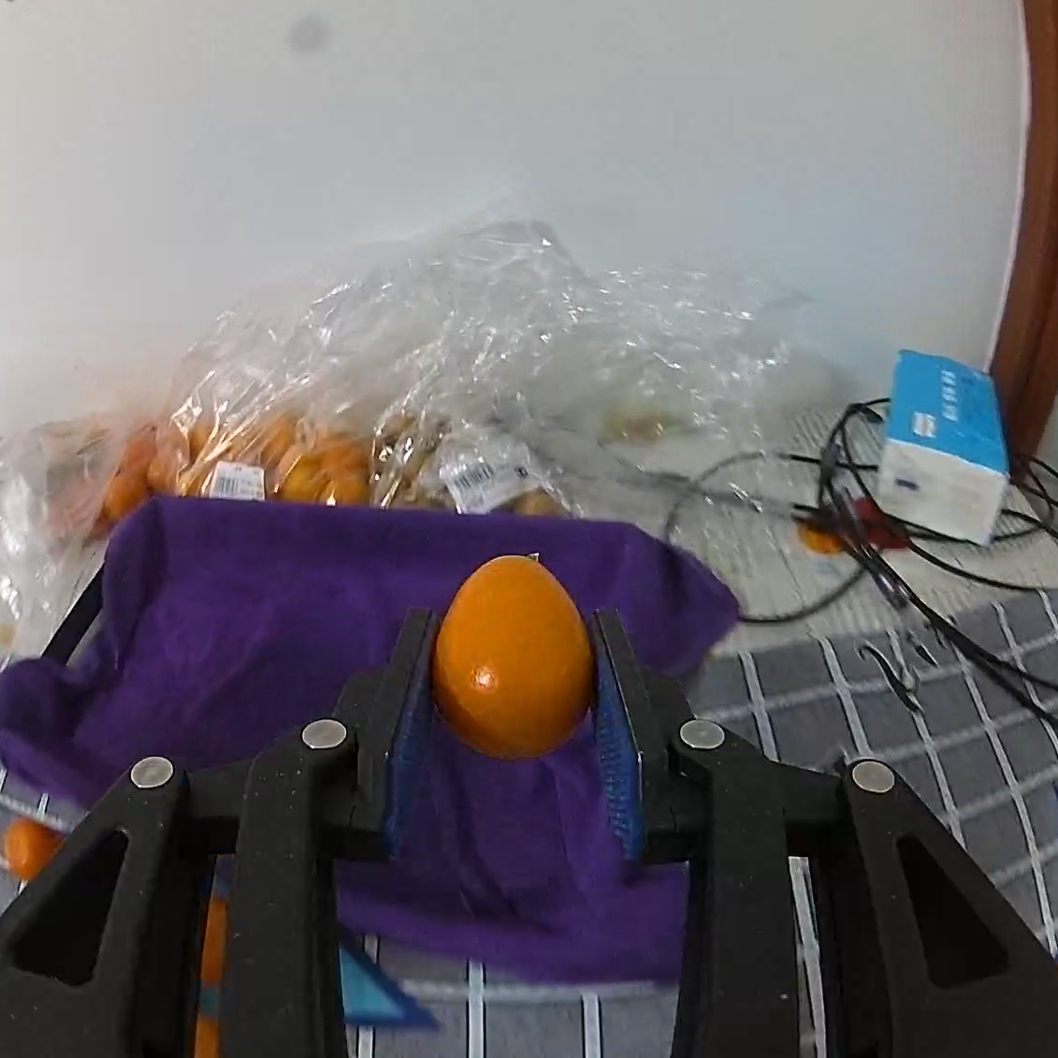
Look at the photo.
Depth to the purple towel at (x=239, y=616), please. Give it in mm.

Around 305 mm.

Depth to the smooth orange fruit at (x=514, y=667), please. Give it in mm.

Around 94 mm.

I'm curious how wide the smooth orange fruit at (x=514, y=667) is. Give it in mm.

Around 28 mm.

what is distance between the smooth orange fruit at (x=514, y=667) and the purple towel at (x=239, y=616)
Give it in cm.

Around 26.9 cm.

